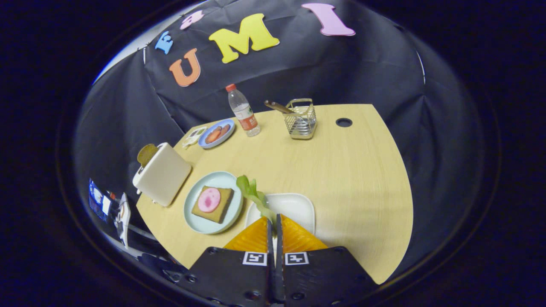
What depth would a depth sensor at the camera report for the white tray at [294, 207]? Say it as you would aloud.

Twenty-five centimetres

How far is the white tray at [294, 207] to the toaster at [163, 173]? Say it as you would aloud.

Forty-five centimetres

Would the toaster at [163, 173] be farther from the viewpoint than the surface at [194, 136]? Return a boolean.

False

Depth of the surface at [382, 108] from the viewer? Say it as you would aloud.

Fifty-four centimetres

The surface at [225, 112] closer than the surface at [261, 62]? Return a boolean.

False

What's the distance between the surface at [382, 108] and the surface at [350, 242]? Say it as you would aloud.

Seventy-five centimetres

